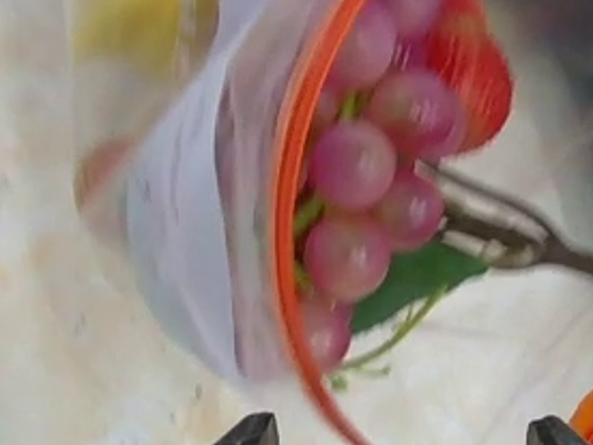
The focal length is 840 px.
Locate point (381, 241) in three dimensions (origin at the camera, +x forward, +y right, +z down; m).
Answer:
(0.178, 0.018, 0.004)

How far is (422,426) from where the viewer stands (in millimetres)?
385

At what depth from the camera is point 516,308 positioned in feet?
1.408

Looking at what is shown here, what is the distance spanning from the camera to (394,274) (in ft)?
0.626

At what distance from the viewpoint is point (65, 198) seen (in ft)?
1.148

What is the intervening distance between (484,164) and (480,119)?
0.241m

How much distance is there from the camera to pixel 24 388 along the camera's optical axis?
12.62 inches

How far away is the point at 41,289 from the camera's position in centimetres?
33.5

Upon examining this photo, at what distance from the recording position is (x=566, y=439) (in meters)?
0.124

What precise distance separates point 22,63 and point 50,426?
146 millimetres

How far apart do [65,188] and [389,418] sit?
0.171 meters

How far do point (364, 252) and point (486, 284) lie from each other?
265mm

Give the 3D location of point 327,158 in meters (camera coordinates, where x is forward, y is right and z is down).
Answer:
(0.172, 0.007, -0.013)

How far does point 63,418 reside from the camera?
0.323 metres

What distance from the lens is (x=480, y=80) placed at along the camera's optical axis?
214 millimetres

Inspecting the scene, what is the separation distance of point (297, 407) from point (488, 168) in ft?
0.569

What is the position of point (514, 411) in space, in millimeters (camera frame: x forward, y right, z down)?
(410, 110, 96)

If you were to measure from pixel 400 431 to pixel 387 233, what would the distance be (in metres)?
0.223
